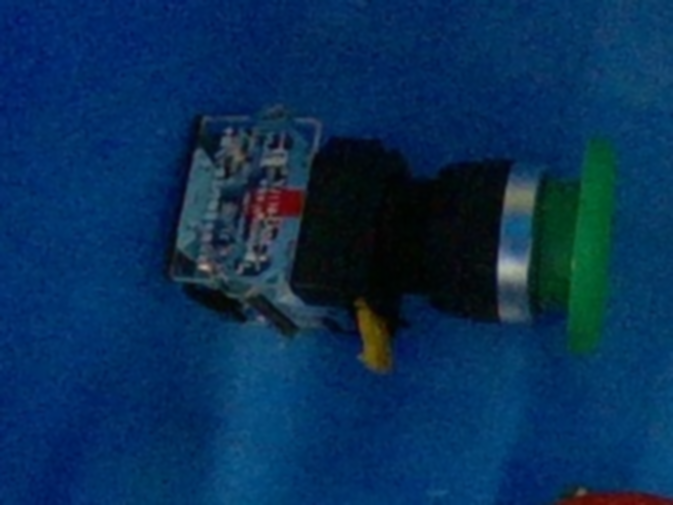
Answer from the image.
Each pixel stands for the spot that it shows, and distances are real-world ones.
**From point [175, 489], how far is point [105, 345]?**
3.3 cm

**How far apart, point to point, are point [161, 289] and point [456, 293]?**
6.6 cm

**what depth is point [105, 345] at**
19.2 cm

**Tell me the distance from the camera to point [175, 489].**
18.4 cm

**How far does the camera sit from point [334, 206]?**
16.9 cm

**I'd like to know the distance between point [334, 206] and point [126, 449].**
6.6 cm

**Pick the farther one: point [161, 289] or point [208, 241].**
point [161, 289]

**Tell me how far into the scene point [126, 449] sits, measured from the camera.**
18.7 cm

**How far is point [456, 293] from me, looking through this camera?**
16.6 cm

